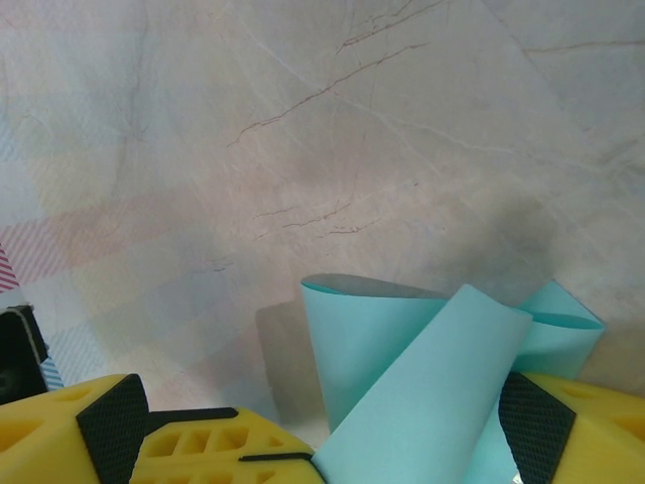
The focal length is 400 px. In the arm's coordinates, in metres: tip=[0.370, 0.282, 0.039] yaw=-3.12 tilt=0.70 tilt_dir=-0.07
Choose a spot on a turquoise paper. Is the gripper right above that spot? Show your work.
Turquoise paper: pixel (413, 385)
Where the gripper would land: (381, 341)
Gap right in the image ≈ 0.016 m
Gap up in the image ≈ 0.002 m
Image right, in the arm's axes = (cos(yaw), sin(yaw)) = (cos(-3.12), sin(-3.12)) = (-1.000, -0.022)
Image up, in the arm's axes = (-sin(yaw), cos(yaw)) = (0.022, -1.000)
Move = gap right × image right + gap up × image up = 0.016 × (-1.000, -0.022) + 0.002 × (0.022, -1.000) = (-0.016, -0.002) m
Goal = tip + move = (0.370, 0.282) + (-0.016, -0.002) = (0.354, 0.280) m
Distance to move = √((-0.016)² + (-0.002)²) = 0.016 m
Lined up (within 0.02 m)? 0.016 < 0.02, so yes
